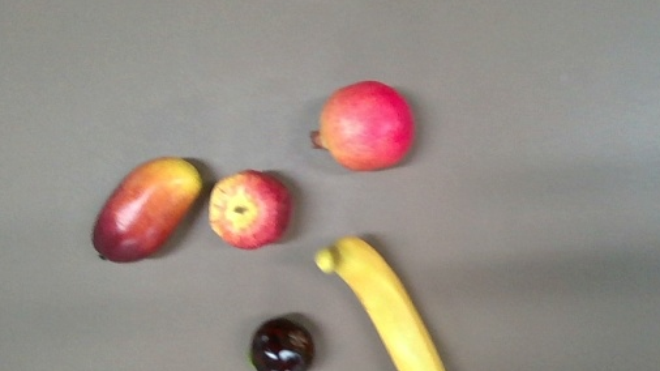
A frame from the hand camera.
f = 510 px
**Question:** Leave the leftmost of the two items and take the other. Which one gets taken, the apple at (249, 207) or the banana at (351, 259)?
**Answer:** The banana

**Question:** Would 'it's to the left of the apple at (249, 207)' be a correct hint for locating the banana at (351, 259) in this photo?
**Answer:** No

